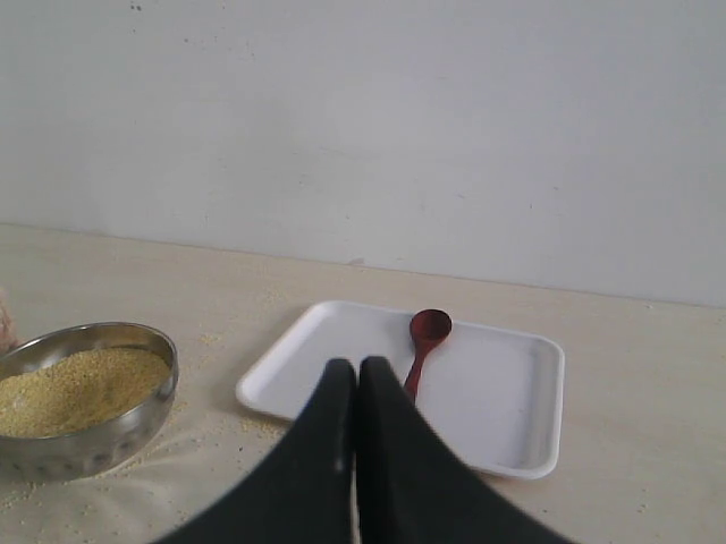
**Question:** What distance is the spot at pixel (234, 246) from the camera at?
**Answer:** Around 31.5 inches

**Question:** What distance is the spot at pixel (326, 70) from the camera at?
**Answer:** Around 25.6 inches

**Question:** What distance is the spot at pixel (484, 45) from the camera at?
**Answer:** Around 23.1 inches

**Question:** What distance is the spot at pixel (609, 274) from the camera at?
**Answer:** Around 25.7 inches

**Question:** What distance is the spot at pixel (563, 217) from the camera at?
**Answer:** Around 25.1 inches

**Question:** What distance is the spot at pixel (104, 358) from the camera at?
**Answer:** Around 18.2 inches

